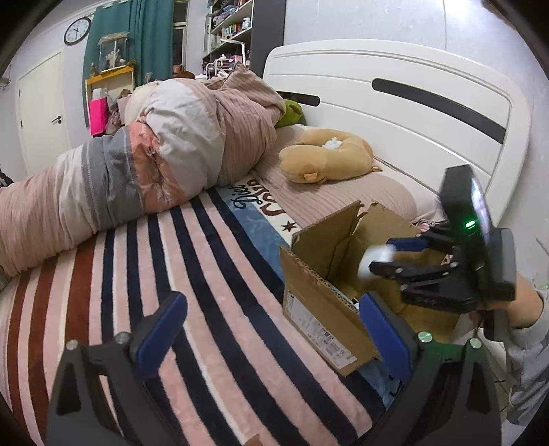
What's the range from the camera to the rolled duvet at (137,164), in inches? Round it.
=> Depth: 17 in.
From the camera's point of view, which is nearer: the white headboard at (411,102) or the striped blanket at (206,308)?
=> Looks like the striped blanket.
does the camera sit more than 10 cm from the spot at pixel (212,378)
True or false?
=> True
